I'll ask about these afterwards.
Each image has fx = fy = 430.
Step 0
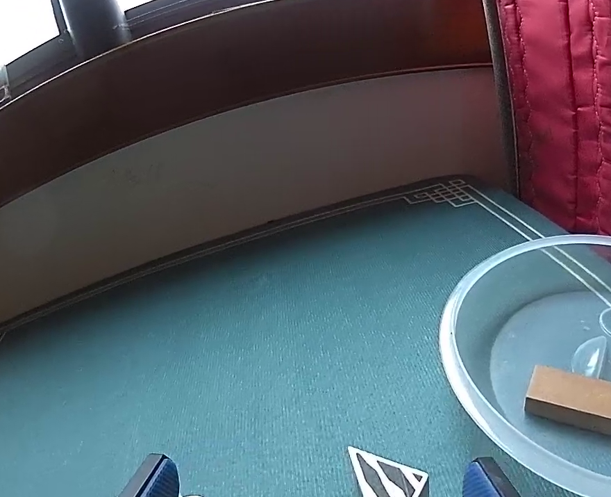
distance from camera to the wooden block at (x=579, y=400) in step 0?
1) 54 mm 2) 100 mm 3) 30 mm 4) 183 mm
4
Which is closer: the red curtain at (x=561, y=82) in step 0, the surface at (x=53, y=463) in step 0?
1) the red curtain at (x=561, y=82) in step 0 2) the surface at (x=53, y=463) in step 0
2
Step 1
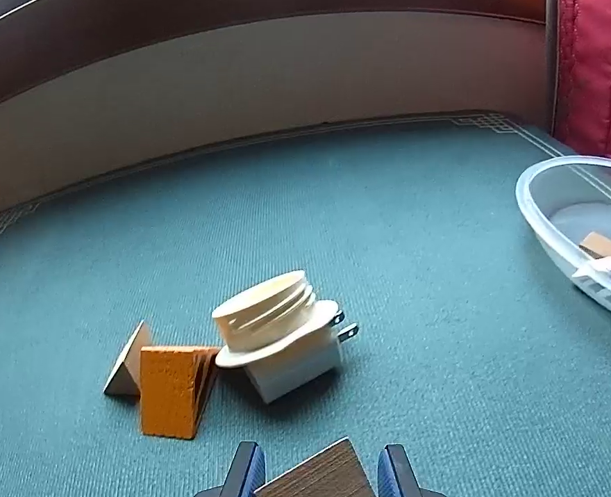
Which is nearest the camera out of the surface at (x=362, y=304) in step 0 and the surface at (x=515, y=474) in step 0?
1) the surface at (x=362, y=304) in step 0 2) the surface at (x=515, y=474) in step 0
2
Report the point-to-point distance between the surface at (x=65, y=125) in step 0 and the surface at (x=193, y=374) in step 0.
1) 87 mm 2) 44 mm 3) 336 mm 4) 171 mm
3
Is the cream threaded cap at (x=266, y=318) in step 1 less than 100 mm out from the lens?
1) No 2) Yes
1
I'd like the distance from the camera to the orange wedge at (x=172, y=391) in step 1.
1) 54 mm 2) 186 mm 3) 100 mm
2
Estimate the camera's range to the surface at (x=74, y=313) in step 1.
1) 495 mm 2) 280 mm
2
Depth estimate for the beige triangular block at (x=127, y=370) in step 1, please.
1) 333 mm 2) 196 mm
2
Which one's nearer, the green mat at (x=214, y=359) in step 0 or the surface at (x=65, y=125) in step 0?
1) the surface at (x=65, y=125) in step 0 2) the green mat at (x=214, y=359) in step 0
2
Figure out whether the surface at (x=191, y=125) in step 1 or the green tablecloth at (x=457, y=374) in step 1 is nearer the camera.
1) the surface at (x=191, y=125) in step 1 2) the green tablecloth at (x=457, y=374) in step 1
2
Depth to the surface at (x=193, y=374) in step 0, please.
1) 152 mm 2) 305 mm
2
